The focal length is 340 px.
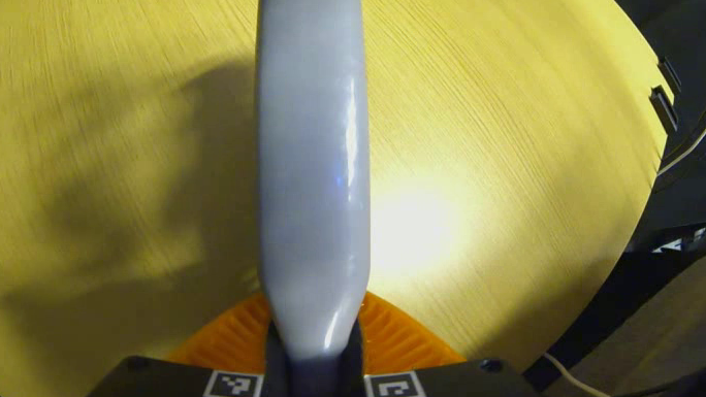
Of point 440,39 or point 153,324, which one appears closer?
point 153,324

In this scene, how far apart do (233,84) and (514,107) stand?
0.196m

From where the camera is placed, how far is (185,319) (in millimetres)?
154

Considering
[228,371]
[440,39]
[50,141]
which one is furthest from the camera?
[440,39]

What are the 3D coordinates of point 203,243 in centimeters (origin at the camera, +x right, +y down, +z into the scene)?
(-7.7, 3.0, 16.0)

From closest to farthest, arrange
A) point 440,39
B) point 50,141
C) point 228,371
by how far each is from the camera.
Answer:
point 228,371, point 50,141, point 440,39

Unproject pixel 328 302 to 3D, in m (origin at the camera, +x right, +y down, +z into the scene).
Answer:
(-0.007, 0.037, 0.098)

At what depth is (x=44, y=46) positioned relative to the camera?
13.1 centimetres

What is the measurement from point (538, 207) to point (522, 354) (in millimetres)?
132

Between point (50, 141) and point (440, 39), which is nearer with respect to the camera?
point (50, 141)

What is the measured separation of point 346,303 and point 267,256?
30 mm

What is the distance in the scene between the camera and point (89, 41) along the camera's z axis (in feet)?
0.468

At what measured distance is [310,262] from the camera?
0.315 feet

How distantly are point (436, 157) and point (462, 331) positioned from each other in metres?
0.131

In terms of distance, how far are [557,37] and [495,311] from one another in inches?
11.12

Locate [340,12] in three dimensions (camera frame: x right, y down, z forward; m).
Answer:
(-0.003, -0.070, 0.094)

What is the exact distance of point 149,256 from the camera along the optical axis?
15.2 cm

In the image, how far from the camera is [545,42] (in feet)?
0.773

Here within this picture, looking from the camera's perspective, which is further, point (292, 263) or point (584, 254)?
point (584, 254)

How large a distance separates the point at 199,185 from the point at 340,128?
103mm

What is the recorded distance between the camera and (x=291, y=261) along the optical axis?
0.096 m

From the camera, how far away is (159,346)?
0.149 m

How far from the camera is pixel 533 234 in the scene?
8.35 inches
